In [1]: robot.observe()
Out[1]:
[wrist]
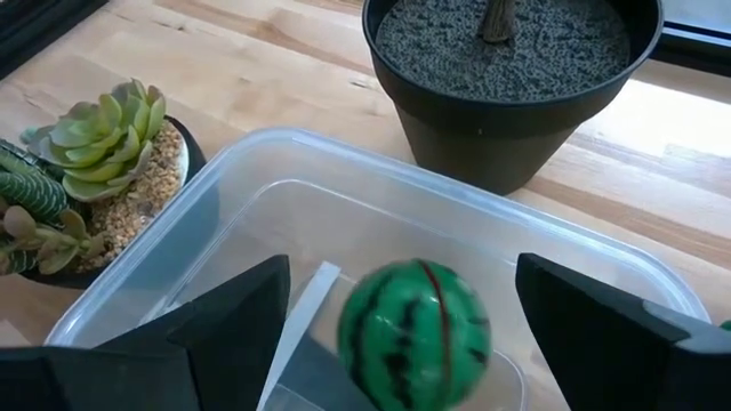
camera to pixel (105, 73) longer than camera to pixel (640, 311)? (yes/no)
yes
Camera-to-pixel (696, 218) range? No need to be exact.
approximately 202 mm
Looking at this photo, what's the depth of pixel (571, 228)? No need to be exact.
approximately 119 mm
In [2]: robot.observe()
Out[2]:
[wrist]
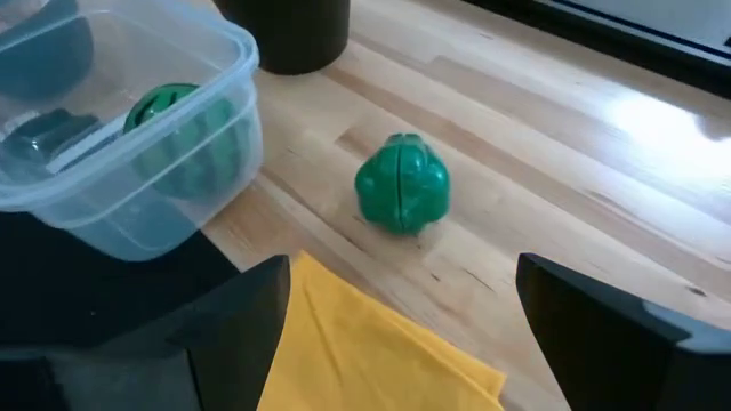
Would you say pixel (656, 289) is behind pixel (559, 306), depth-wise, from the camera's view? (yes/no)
yes
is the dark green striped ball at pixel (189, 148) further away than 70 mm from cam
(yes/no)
yes
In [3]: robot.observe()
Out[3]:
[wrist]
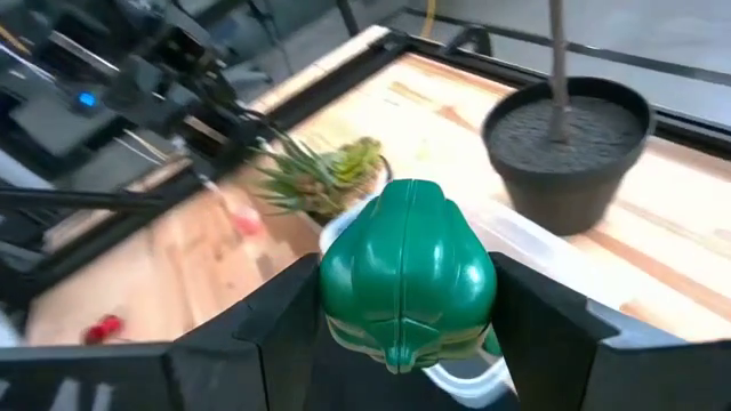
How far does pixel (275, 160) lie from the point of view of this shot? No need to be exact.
approximately 371 mm
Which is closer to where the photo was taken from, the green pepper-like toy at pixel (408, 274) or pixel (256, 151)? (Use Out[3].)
the green pepper-like toy at pixel (408, 274)
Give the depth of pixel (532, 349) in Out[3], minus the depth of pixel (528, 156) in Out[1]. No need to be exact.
-98 mm
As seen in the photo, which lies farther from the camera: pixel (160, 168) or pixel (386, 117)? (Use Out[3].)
pixel (160, 168)
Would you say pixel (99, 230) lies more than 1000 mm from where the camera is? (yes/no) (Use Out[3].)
no
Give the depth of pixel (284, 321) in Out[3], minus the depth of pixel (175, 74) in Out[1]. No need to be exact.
-248 mm
